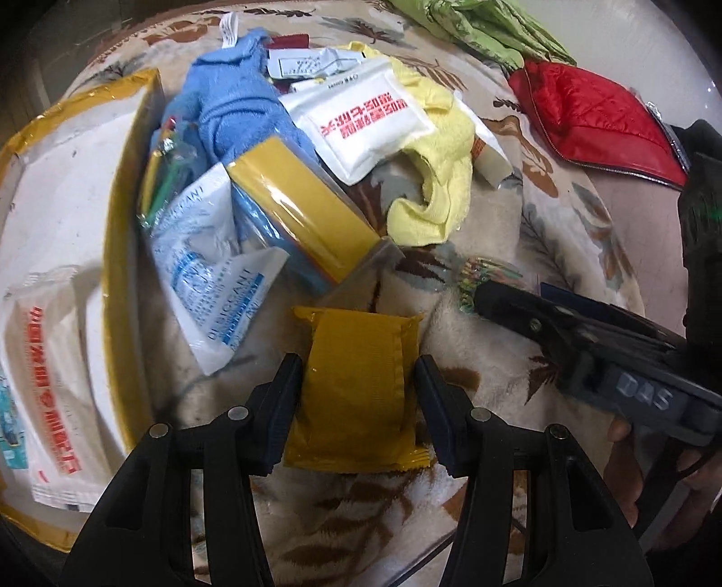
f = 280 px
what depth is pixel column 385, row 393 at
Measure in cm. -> 10.0 centimeters
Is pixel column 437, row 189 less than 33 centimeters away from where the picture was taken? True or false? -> true
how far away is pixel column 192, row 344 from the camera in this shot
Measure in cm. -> 11.1 centimeters
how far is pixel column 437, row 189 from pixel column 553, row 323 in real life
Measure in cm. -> 10.3 centimeters
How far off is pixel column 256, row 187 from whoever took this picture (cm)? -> 11.5 centimeters
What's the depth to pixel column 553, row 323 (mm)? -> 87 millimeters
